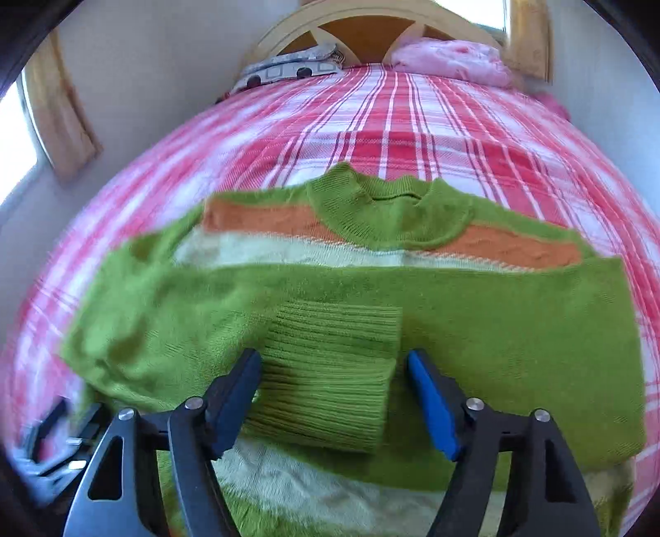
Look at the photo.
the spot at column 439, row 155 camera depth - 9.5 inches
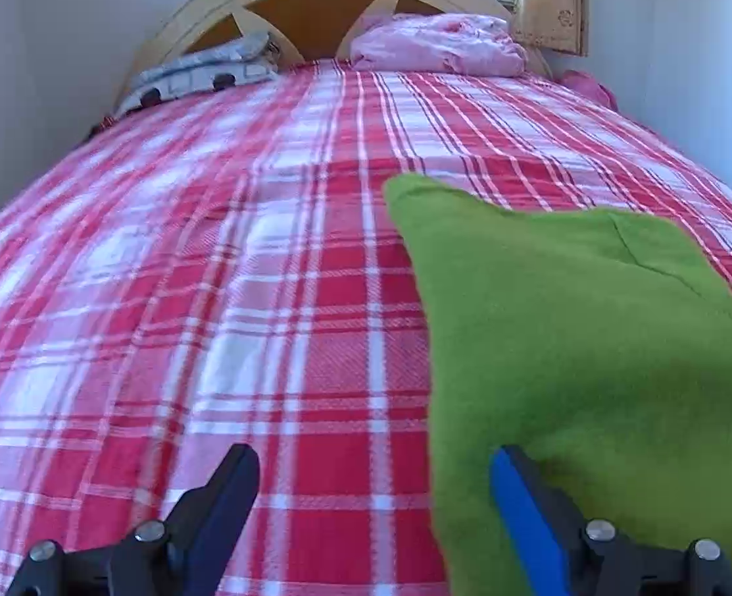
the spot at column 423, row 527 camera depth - 5.2 inches
